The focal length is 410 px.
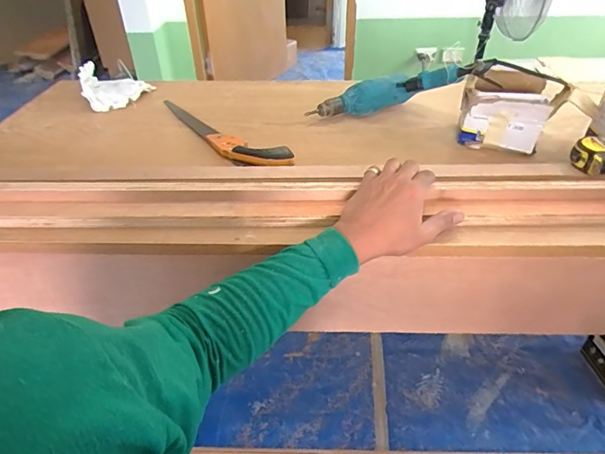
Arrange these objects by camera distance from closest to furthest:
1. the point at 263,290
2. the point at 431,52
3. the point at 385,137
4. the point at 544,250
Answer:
the point at 263,290, the point at 544,250, the point at 385,137, the point at 431,52

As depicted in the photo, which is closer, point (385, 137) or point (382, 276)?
point (382, 276)

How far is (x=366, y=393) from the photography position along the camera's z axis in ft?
3.34

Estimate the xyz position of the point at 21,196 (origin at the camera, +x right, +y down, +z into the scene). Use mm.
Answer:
(-375, -41, 548)

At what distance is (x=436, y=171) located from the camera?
621 millimetres

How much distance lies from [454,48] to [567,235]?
2036mm

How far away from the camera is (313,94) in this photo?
36.19 inches

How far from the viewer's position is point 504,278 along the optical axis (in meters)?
0.54

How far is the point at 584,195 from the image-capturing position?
1.763 feet

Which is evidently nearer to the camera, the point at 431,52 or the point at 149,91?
the point at 149,91

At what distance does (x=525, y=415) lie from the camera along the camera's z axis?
97.6cm

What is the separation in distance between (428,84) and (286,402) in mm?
780

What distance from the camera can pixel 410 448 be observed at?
0.92 meters

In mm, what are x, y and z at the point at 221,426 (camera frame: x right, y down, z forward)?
(-187, 462, 950)

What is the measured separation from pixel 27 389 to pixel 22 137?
0.78 m

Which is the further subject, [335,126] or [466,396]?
[466,396]

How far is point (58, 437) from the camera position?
0.16 m

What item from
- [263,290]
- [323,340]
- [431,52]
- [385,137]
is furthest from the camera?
[431,52]

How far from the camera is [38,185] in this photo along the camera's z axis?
553mm

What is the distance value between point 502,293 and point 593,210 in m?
0.15

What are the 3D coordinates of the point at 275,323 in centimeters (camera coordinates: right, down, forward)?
(-2.9, 10.5, 44.8)

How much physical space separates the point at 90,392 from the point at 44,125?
2.486 ft

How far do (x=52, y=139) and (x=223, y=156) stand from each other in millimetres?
345
